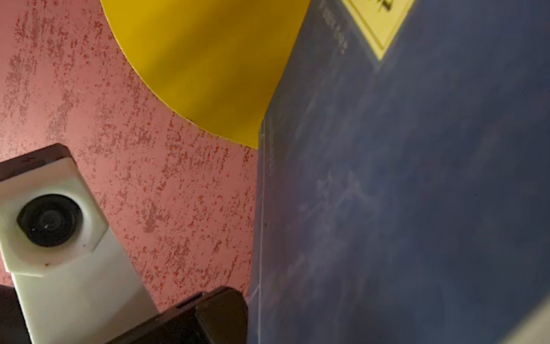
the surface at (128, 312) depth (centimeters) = 18
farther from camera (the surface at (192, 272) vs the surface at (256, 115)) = surface at (192, 272)
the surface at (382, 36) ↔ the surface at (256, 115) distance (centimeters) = 16
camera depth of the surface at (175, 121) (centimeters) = 57
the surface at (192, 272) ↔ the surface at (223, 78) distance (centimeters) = 46
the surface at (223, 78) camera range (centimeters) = 25
